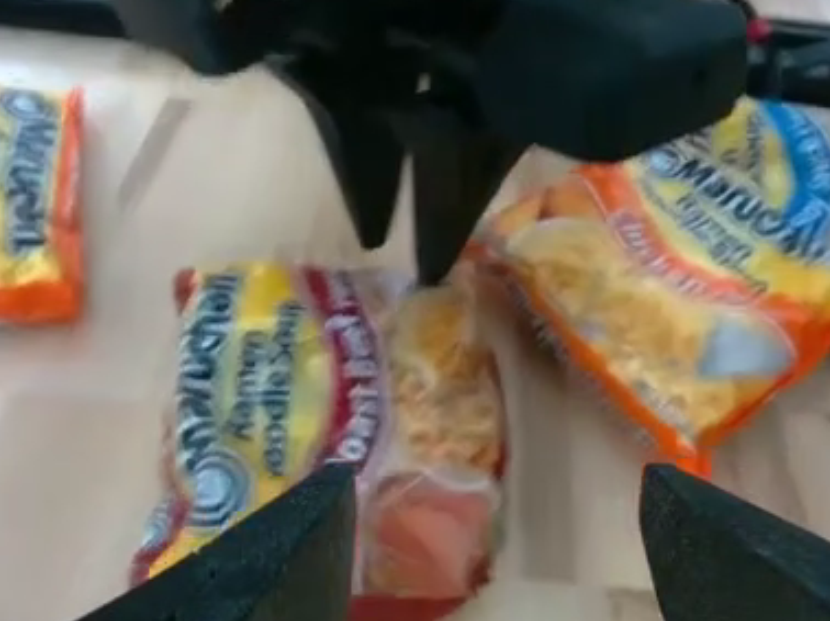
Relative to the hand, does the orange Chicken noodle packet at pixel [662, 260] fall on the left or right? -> Right
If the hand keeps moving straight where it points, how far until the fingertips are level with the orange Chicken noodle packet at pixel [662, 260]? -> 0.160 meters
